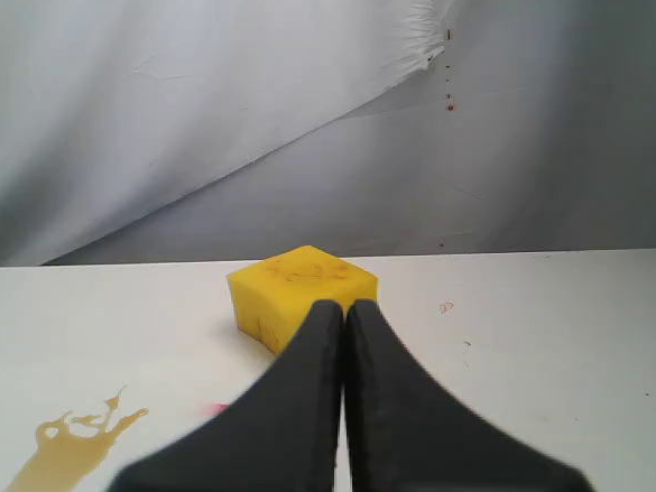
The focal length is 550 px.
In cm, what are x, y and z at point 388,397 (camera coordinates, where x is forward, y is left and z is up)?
(7.9, -0.8, -2.1)

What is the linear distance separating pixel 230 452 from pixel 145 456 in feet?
1.34

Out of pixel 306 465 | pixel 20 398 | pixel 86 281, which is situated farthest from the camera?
pixel 86 281

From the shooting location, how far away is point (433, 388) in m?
0.08

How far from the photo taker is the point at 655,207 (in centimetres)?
90.5

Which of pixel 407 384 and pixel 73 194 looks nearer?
pixel 407 384

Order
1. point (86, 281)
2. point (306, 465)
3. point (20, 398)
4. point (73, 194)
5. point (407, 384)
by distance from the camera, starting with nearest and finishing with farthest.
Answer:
point (306, 465)
point (407, 384)
point (20, 398)
point (86, 281)
point (73, 194)

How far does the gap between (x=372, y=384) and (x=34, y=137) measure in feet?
3.02

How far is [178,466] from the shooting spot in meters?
0.06

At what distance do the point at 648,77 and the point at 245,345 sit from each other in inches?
27.98

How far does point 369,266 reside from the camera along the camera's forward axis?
694 mm

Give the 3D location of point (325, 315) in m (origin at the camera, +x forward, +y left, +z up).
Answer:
(0.109, 0.000, -0.014)

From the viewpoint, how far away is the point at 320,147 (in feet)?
2.90

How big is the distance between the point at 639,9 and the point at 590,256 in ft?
1.26

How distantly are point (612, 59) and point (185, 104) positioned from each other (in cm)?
64.4

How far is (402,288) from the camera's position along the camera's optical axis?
0.63m

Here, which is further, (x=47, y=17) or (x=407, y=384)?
(x=47, y=17)

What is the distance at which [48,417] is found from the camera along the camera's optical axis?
1.545 ft

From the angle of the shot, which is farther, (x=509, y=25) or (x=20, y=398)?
(x=509, y=25)

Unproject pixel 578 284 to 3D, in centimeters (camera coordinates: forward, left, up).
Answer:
(62.1, -28.0, -4.2)

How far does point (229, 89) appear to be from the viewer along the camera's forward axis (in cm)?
83.2

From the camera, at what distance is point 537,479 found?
56 millimetres

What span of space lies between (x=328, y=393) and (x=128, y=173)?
0.89 m
